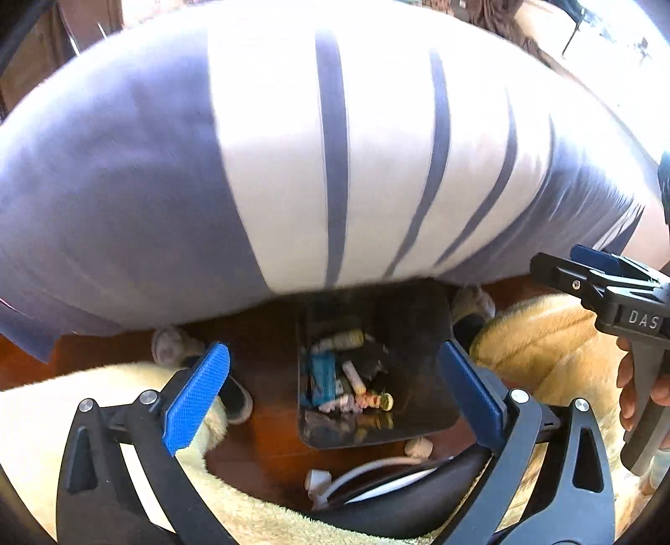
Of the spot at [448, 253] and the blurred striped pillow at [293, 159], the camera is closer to the blurred striped pillow at [293, 159].
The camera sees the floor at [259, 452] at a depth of 38 cm.
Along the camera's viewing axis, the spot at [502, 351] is 33 cm out.
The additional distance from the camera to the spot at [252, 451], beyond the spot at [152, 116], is 31 cm.
